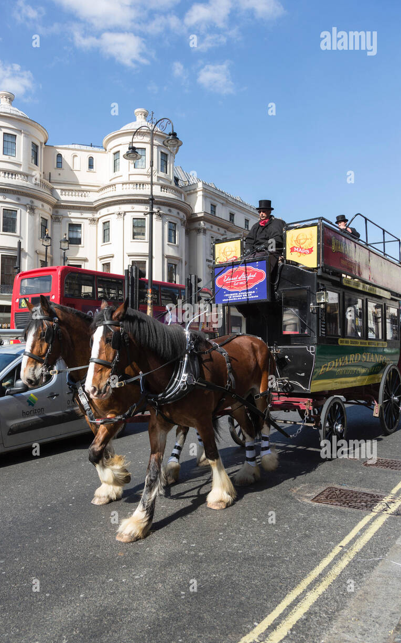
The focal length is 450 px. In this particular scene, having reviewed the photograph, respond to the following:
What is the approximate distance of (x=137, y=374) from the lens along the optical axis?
4.80m

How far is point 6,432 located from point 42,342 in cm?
259

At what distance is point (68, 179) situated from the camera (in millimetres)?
46702

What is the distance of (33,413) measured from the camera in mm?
7584

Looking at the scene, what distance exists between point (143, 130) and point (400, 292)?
37.4m

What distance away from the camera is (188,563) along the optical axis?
12.4 ft

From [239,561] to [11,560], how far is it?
201 centimetres

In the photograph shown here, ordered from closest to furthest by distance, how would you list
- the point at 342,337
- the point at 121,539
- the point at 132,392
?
the point at 121,539 → the point at 132,392 → the point at 342,337

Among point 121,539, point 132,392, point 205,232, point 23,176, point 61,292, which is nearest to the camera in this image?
point 121,539

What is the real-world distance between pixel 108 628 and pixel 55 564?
1.08 m

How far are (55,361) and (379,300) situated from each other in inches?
280

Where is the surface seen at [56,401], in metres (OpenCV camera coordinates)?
(-2.60, 1.46, 8.04)

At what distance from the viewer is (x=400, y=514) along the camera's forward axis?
488 centimetres

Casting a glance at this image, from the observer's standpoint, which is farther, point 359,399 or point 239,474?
point 359,399

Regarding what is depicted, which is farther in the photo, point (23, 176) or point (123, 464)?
point (23, 176)

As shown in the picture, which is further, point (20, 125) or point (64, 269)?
point (20, 125)

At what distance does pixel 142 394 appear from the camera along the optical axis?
15.4 ft

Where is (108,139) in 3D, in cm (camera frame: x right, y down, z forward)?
(-922, -1831, 4559)

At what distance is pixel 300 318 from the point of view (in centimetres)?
720

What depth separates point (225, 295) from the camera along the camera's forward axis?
7580mm

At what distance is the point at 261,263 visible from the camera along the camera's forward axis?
281 inches

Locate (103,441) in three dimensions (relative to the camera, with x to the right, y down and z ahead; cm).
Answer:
(-112, 139, 511)

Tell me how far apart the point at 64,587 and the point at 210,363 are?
9.21 ft
